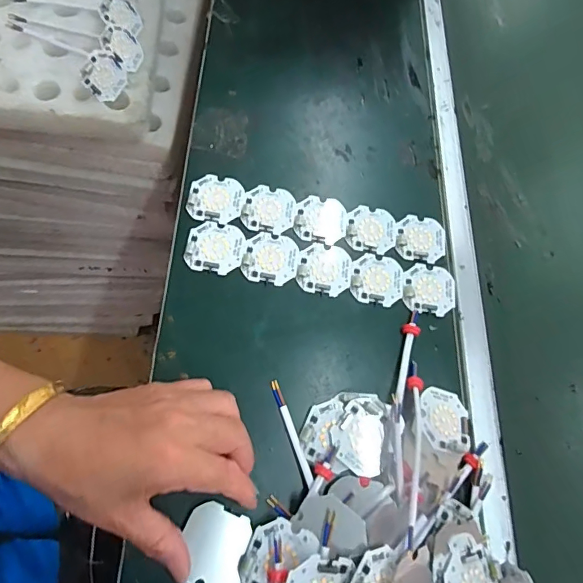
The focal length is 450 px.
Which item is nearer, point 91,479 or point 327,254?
point 91,479

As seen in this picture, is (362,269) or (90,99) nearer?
(362,269)

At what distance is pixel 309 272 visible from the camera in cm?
38.7

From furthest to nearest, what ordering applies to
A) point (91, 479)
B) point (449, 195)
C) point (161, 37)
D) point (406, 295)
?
point (161, 37), point (449, 195), point (406, 295), point (91, 479)

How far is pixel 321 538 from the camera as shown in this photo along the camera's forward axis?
298 millimetres

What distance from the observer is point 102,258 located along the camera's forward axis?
2.608ft

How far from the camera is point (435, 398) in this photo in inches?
14.20

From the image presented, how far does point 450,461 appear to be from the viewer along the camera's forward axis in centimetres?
34.2

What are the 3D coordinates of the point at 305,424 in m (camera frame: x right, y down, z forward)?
(0.010, 0.099, 0.341)

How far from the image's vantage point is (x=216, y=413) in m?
0.302

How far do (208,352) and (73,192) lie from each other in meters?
0.375

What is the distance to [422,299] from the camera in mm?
396

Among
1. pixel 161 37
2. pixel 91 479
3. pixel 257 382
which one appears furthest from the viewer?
pixel 161 37

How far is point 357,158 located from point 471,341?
0.672ft

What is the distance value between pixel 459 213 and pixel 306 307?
0.607 feet

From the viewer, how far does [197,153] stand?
412 millimetres

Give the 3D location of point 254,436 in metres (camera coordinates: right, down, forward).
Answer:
(-0.027, 0.106, 0.337)

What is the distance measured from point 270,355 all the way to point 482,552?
0.201m

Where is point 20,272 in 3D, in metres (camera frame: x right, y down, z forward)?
(-0.500, -0.037, 0.828)

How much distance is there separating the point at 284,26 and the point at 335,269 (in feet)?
0.980

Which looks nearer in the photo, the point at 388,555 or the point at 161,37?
the point at 388,555

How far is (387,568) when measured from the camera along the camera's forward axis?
0.292 metres

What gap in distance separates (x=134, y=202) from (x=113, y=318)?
475 millimetres
